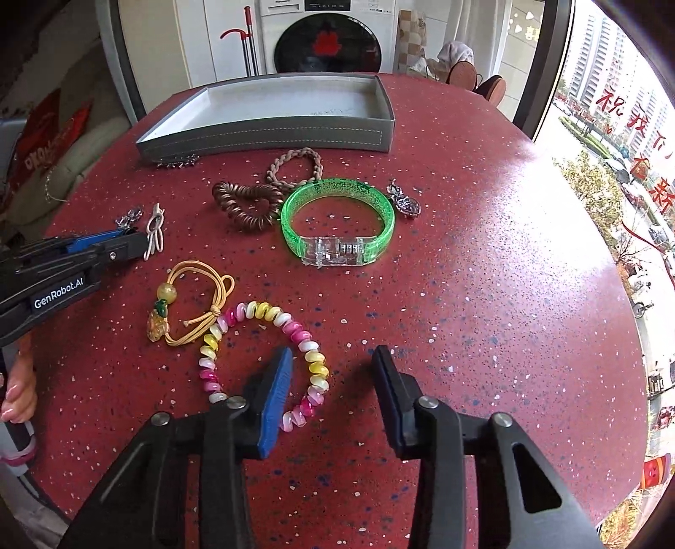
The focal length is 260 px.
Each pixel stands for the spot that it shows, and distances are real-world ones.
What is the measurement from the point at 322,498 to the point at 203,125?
1.338ft

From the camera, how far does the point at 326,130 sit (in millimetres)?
209

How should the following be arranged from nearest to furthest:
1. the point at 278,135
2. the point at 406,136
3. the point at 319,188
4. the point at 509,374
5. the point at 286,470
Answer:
the point at 286,470, the point at 509,374, the point at 319,188, the point at 278,135, the point at 406,136

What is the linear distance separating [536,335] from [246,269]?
19.8 cm

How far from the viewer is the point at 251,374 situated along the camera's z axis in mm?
125

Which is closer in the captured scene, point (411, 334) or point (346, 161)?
point (411, 334)

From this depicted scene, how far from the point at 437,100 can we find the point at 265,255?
1.376 feet

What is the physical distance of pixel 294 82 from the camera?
0.314 m

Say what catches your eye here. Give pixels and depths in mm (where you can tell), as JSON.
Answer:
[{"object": "pink-and-yellow bead bracket", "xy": [270, 355]}, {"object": "small dark charm", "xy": [405, 203], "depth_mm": 181}]

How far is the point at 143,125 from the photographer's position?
13.11 inches

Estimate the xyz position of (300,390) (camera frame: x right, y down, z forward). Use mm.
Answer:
(-15, 50, 122)

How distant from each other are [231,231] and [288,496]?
169mm

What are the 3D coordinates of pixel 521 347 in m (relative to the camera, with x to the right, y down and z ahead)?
(0.121, 0.038, 0.129)

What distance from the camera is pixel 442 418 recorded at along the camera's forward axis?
0.067 m

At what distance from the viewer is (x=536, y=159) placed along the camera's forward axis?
0.258 meters

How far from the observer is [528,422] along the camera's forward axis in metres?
0.106

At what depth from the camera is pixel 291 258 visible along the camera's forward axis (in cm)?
16.1

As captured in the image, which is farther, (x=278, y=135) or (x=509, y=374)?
(x=278, y=135)
